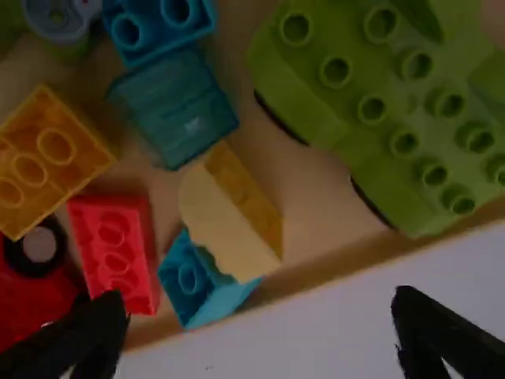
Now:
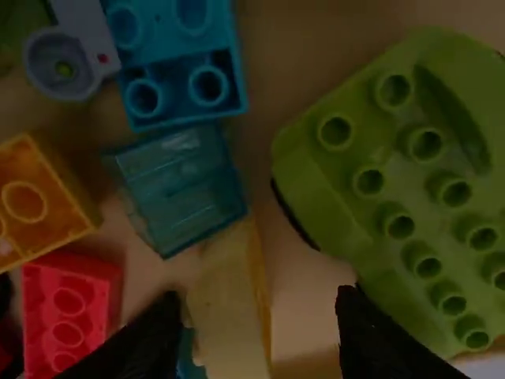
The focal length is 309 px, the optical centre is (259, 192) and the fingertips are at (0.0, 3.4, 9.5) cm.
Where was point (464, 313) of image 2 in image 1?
[447, 182]
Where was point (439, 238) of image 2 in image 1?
[410, 114]
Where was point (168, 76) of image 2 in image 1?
[144, 11]
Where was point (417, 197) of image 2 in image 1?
[382, 77]
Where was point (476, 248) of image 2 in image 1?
[447, 115]
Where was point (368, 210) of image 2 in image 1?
[340, 98]
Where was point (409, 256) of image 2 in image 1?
[385, 135]
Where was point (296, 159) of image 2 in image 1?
[266, 62]
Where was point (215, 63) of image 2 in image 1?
out of view
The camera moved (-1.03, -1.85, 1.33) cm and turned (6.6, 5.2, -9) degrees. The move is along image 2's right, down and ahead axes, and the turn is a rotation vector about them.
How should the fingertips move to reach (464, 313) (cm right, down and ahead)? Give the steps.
Same point in image 1: (447, 182)
Lens distortion: small
Without the rotation = (447, 182) rotated by (-6.6, -5.2, 9) degrees = (408, 243)
Parallax in y = 243 - 313 = -70 px
Pixels from centre = 243 - 192 = 51 px
Depth = (focal length * move down - pixels from centre * move ahead) / parallax = (309 * (-1.85) - 51 * 1.33) / (-70) = (-571.65 - 67.83) / (-70) = -639.48 / (-70) = 9.1 cm
Right of the camera = (x - centre x) * depth / focal length = (464 - 259) * 9.1 / 309 = 6.0 cm
Down from the camera = (y - centre y) * depth / focal length = (313 - 192) * 9.1 / 309 = 3.6 cm
From the fingertips = (right, down, depth) - fingertips = (6.0, 3.6, 9.1) - (0.0, 3.4, 9.5) = (6.0, 0.2, -0.4) cm
Between the fingers? no
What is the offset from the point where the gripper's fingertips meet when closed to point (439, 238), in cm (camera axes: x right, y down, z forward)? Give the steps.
Same point in image 1: (410, 114)
Lens distortion: small
Without the rotation = (410, 114) rotated by (-6.6, -5.2, 9) degrees = (381, 174)
Parallax in y = 174 - 238 = -64 px
Pixels from centre = 174 - 192 = -18 px
Depth = (focal length * move down - pixels from centre * move ahead) / parallax = (309 * (-1.85) - (-18) * 1.33) / (-64) = (-571.65 - (-23.94)) / (-64) = -547.71 / (-64) = 8.6 cm
Right of the camera = (x - centre x) * depth / focal length = (439 - 259) * 8.6 / 309 = 5.0 cm
Down from the camera = (y - centre y) * depth / focal length = (238 - 192) * 8.6 / 309 = 1.3 cm
From the fingertips = (right, down, depth) - fingertips = (5.0, 1.3, 8.6) - (0.0, 3.4, 9.5) = (5.0, -2.1, -0.9) cm
Between the fingers? no
